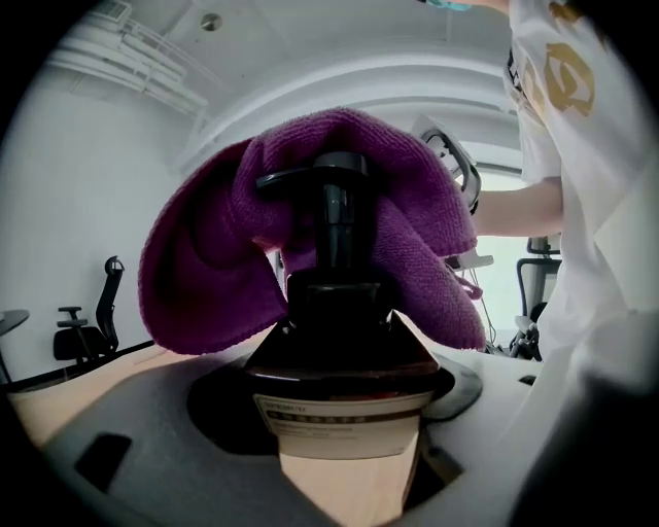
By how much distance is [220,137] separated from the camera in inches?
39.57

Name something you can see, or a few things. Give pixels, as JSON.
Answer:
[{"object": "soap dispenser", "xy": [338, 309]}, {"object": "pale label", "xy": [344, 417]}, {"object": "purple cloth", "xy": [201, 262]}]

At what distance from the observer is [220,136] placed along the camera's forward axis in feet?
3.305
